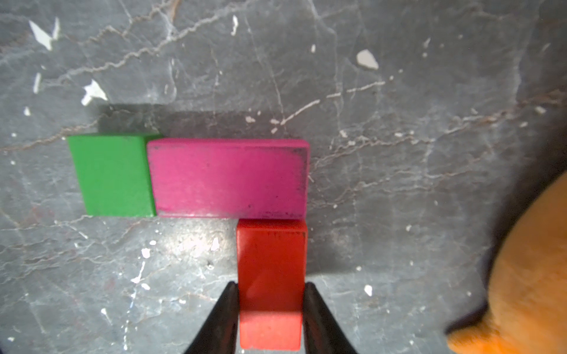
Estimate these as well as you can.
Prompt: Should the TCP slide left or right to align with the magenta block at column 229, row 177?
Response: left

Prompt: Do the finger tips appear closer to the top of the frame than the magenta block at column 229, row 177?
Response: no

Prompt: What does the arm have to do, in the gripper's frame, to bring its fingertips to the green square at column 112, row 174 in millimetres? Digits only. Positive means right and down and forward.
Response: [-63, -55, 5]

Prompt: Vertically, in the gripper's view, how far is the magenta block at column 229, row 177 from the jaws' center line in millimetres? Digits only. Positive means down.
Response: -54

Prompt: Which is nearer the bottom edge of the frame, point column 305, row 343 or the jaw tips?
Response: point column 305, row 343

